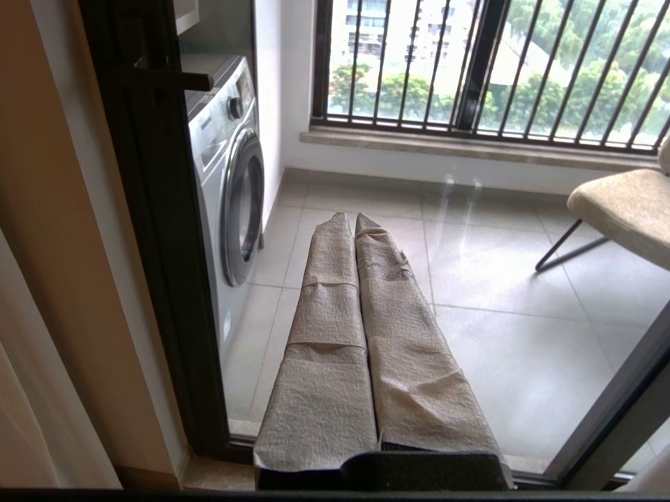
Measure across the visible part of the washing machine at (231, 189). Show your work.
Physical size ≈ 78.9 cm
Endpoints: (215, 55), (245, 302)
Size in the image = √((245 − 215)² + (302 − 55)²) = 249 px
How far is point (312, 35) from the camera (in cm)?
192.6
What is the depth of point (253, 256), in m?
1.529
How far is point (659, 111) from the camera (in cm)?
204.7
